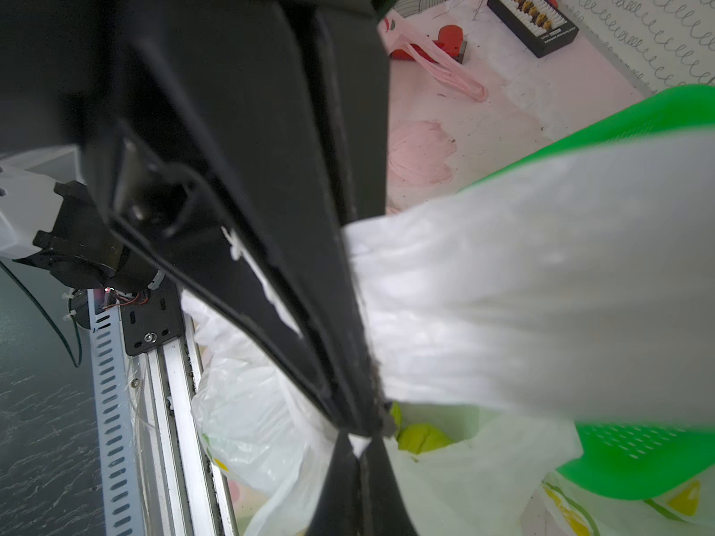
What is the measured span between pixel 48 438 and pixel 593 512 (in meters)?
0.57

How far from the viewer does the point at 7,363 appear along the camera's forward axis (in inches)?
15.11

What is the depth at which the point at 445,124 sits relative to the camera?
45.0cm

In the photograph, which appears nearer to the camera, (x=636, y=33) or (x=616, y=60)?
(x=636, y=33)

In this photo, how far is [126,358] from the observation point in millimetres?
375

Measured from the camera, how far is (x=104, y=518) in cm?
32.5

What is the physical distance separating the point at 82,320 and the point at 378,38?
509 mm

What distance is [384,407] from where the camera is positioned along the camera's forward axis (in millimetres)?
74

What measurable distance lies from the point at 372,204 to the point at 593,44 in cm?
67.0

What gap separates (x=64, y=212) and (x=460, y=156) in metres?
0.46

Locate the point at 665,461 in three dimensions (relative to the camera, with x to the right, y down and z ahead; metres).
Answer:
(0.231, 0.135, 0.230)

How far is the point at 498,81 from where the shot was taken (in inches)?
18.40

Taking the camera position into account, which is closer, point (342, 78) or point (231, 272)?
point (342, 78)

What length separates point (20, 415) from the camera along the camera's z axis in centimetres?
36.3

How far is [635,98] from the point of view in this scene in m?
0.44

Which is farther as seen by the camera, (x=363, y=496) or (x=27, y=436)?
(x=27, y=436)

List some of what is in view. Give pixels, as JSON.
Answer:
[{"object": "green pear", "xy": [421, 437]}]

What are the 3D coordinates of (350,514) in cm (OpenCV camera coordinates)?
(-0.1, 4.6, 6.1)
